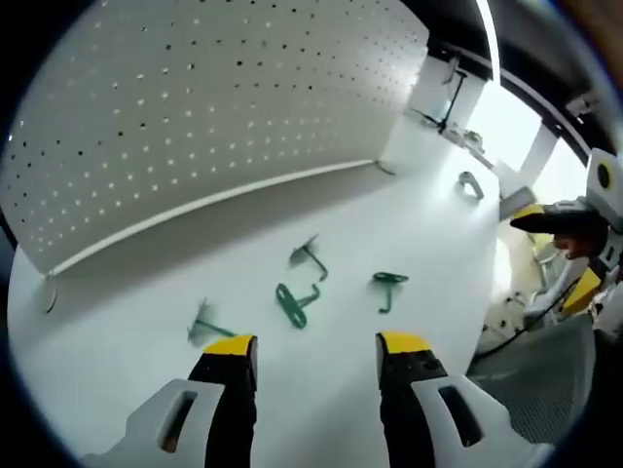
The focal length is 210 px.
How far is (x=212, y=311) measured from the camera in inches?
6.45

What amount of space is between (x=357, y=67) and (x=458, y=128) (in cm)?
378.7

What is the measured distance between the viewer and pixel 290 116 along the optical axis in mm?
241

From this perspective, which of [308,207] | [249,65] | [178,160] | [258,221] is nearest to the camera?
[249,65]

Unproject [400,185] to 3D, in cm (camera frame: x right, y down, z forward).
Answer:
(18.6, -11.3, 40.8)

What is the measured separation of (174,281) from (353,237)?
0.22m

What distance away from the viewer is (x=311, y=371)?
149mm

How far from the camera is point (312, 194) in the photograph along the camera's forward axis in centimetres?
31.2

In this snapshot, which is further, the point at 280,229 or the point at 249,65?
the point at 280,229

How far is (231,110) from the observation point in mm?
185

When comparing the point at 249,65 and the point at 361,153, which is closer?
the point at 249,65

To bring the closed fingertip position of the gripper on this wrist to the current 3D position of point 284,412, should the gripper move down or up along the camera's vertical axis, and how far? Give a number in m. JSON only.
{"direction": "down", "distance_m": 0.087}

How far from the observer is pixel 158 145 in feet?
0.50

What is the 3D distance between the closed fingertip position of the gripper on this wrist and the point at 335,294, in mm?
85

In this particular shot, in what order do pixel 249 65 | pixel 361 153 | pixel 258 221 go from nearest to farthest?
pixel 249 65, pixel 258 221, pixel 361 153

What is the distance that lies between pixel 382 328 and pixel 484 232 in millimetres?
423

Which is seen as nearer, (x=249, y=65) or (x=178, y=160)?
(x=249, y=65)

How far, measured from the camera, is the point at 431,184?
1.548ft

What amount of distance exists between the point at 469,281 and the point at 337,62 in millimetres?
386

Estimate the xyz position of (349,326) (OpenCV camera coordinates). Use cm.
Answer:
(3.4, 8.4, 18.5)

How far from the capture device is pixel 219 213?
24.6 cm

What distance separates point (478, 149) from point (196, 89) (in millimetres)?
3657

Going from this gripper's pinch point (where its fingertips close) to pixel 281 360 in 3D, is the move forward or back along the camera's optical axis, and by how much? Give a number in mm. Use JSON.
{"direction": "forward", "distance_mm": 26}

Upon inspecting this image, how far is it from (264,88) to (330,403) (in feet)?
1.05

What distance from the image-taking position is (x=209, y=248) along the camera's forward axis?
0.21m

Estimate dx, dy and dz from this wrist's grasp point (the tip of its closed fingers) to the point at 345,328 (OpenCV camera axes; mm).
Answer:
(32, 35, 58)

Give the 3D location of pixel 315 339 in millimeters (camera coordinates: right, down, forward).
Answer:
(2, 91, 170)
